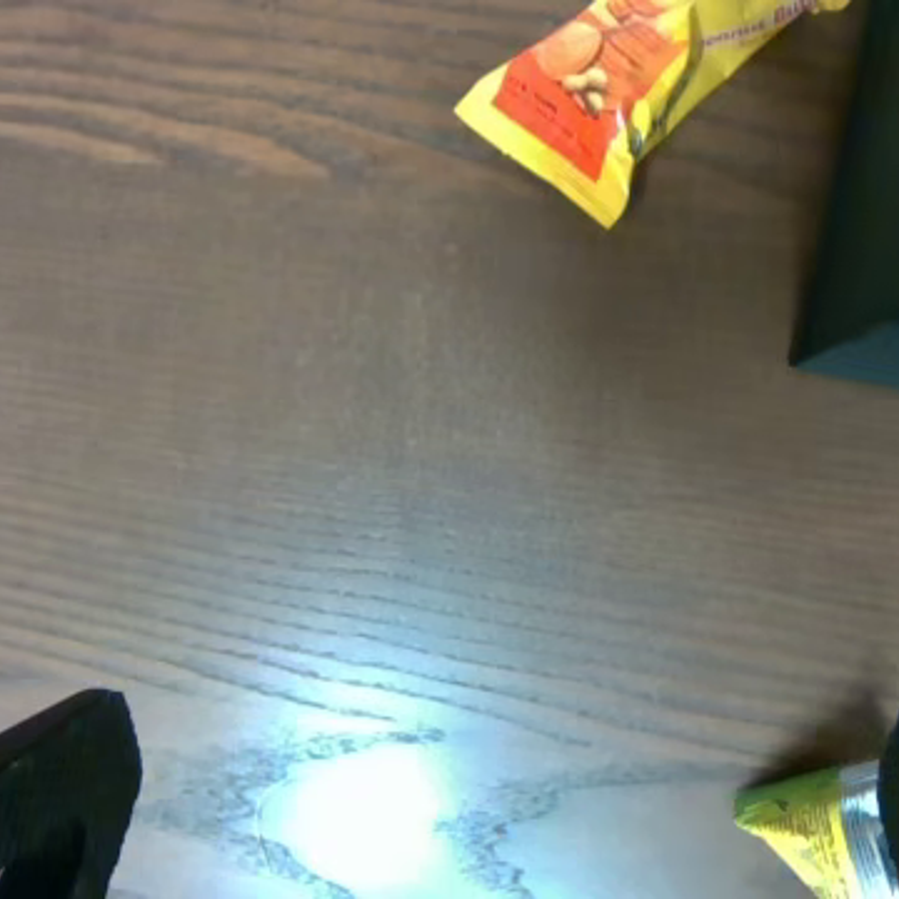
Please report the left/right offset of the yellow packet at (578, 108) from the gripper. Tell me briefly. It comes to 23 millimeters right.
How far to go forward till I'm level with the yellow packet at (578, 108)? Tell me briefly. Looks like 199 millimeters.
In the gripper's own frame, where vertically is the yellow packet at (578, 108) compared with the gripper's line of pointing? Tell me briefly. 57 millimeters up.
